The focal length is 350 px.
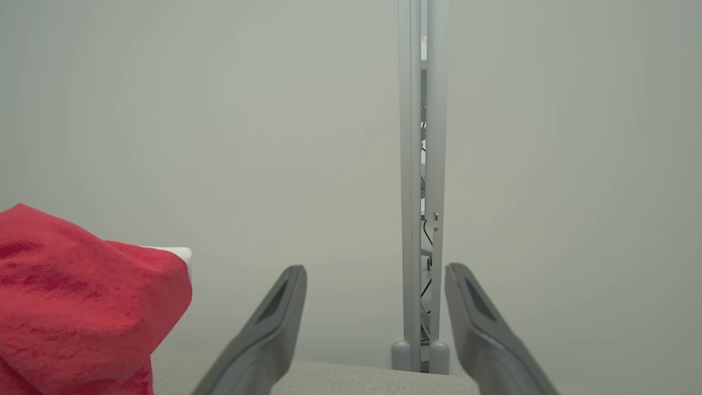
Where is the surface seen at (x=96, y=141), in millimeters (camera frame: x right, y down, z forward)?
(-507, -109, 725)

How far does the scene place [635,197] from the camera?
1.714 feet

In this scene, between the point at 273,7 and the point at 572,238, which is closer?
the point at 572,238

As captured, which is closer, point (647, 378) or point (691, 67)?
point (691, 67)

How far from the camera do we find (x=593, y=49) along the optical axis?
0.515m

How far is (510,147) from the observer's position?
0.565 m

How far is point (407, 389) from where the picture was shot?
34.4 centimetres

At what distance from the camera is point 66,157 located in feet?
2.442

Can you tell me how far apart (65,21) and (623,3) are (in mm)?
950

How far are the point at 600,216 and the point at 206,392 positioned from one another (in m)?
0.648

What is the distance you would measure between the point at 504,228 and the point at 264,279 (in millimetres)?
470

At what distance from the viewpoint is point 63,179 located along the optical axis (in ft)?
2.473

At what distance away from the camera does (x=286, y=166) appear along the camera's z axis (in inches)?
25.75

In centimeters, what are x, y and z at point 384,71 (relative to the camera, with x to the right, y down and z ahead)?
(5.6, -20.5, 59.7)

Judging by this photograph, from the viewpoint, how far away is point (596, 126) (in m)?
0.526

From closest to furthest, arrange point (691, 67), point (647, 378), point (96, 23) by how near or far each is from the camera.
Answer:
point (691, 67)
point (647, 378)
point (96, 23)

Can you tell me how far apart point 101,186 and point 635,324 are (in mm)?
1060

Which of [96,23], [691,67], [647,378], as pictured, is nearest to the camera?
[691,67]

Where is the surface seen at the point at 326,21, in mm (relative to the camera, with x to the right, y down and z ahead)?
(-39, -285, 605)

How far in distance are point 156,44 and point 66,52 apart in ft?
0.647

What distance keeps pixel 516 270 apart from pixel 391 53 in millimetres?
428

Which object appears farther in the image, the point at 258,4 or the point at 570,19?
the point at 258,4

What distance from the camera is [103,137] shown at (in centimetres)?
72.0
